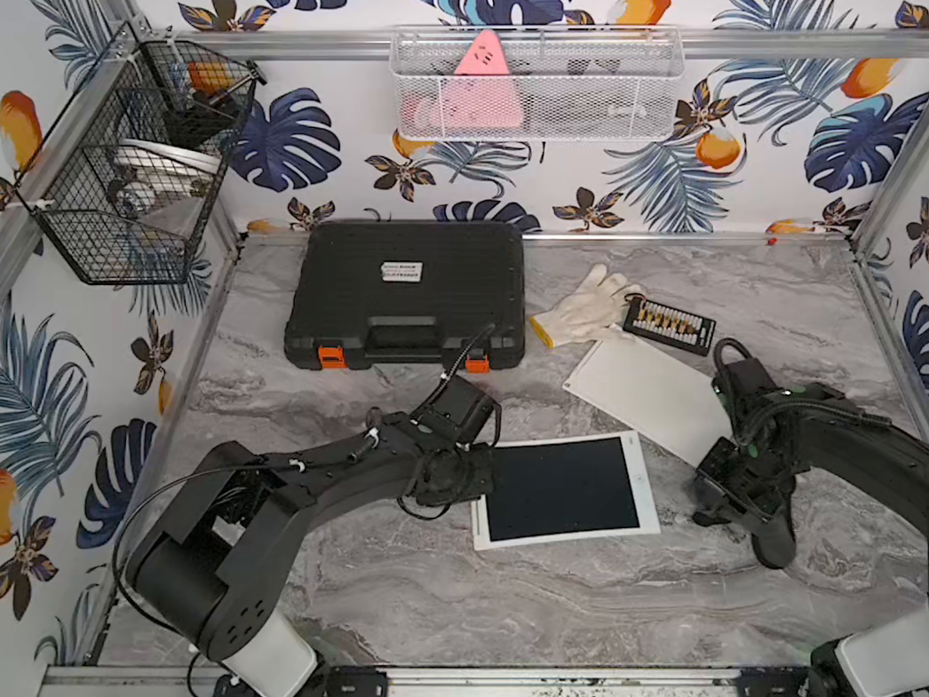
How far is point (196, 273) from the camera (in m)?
1.170
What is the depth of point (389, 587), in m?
0.851
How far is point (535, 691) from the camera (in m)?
0.776
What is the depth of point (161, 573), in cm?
47.3
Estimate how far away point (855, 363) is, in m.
1.068
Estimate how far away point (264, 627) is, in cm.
49.6
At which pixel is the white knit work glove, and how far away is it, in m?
(597, 304), 1.140 m
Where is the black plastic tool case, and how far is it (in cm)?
(379, 296), 107.7 cm
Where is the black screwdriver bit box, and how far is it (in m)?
(691, 332), 1.088 m
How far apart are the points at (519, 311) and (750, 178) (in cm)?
49.5
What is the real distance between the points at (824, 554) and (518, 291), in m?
0.577
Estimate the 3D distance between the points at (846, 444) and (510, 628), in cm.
47.0
